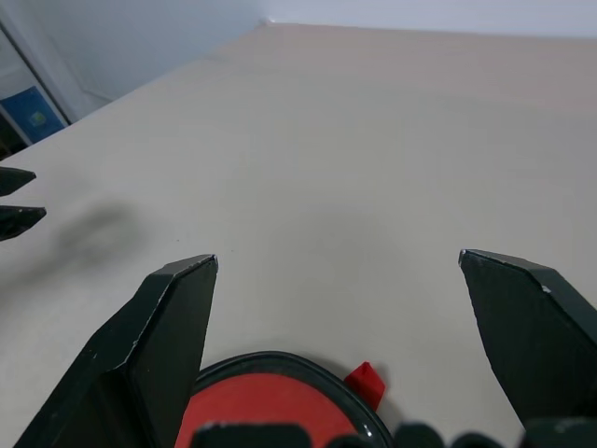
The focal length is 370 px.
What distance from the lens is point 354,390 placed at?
0.206 m

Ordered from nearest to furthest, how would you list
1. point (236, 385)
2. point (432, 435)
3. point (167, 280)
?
1. point (432, 435)
2. point (167, 280)
3. point (236, 385)

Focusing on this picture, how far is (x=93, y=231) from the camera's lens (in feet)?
1.240

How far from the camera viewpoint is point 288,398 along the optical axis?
208 mm

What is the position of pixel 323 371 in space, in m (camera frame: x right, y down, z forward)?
(0.016, 0.085, 0.212)

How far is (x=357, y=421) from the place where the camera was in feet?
0.630

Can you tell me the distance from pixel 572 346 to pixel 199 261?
0.077 meters

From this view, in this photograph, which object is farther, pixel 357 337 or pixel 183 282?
pixel 357 337

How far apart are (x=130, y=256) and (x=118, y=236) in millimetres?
38

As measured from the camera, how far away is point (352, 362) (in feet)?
0.736

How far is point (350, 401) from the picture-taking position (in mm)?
198

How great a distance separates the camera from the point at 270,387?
21.4 cm

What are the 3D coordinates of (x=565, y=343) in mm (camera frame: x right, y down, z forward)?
(47, 21, 63)

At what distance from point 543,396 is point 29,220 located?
37.7 cm

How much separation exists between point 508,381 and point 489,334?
0.45 inches

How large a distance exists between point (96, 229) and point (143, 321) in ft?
1.190

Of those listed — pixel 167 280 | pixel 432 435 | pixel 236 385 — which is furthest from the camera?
pixel 236 385

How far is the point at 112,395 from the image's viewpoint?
0.189ft

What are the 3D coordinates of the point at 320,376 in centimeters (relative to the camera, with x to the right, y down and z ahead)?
(1.5, 8.7, 21.1)

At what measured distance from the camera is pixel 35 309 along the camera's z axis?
0.313 m

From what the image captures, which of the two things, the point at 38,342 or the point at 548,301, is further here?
the point at 38,342

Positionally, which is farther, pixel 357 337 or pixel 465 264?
pixel 357 337
